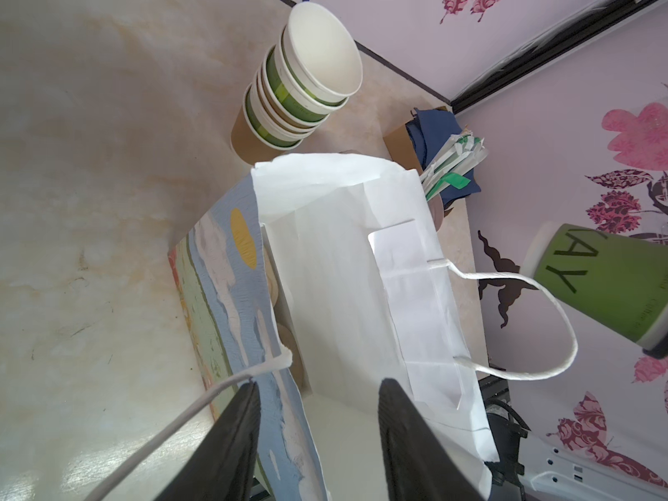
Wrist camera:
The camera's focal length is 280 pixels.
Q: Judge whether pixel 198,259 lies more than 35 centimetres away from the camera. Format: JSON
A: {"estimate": false}
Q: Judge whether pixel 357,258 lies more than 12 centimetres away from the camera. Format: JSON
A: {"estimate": true}
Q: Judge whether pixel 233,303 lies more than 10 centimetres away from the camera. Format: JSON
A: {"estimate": true}
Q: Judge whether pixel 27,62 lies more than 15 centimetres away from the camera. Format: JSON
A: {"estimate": true}
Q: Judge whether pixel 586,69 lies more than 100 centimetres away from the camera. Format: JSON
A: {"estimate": false}
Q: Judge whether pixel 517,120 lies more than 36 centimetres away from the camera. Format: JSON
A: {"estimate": true}
